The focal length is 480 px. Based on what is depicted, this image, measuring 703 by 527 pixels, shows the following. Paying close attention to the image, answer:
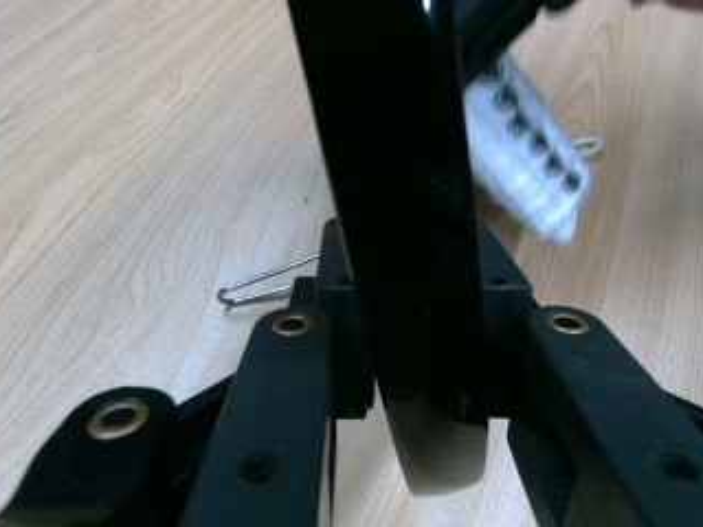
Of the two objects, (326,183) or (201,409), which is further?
(326,183)

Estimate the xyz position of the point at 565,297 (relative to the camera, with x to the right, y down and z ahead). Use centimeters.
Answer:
(10.1, 1.6, 22.0)

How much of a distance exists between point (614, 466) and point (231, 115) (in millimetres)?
275

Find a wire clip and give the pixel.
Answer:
(260,284)

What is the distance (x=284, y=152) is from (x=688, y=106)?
0.258 metres

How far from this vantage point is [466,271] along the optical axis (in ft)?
0.215

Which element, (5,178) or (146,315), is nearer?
(146,315)

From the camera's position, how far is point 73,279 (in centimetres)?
22.1

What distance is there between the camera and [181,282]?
22.2cm

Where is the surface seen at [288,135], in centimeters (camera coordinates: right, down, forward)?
(-3.6, -7.3, 27.4)

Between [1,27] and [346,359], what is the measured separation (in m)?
0.376

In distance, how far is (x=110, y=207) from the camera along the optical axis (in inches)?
9.60

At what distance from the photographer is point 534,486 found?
2.92 inches

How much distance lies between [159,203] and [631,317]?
0.774 feet

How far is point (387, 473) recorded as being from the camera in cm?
17.9

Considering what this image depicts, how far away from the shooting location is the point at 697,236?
0.241 meters

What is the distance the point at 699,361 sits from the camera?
0.669 ft

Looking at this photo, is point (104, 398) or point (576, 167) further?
point (576, 167)
